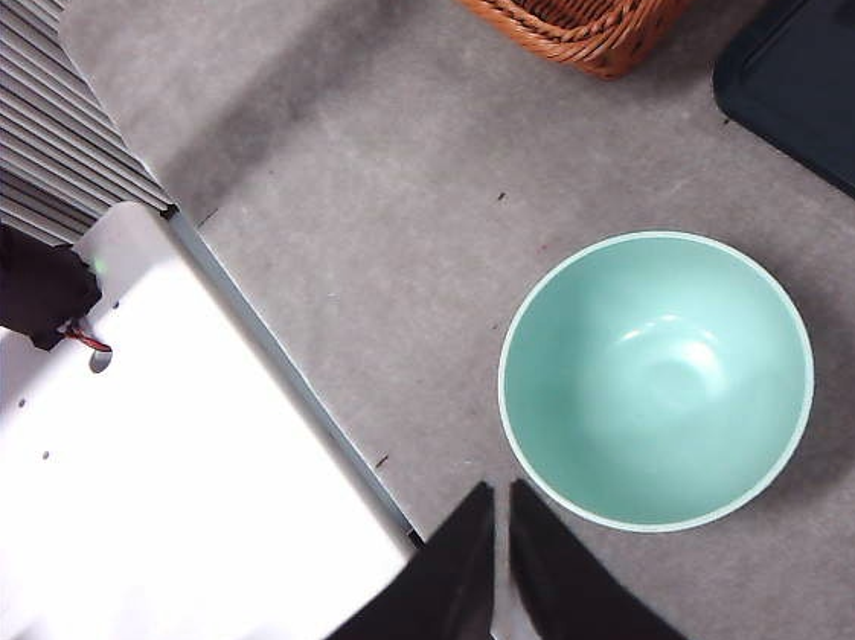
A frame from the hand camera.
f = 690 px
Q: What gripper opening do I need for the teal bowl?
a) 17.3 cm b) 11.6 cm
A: b
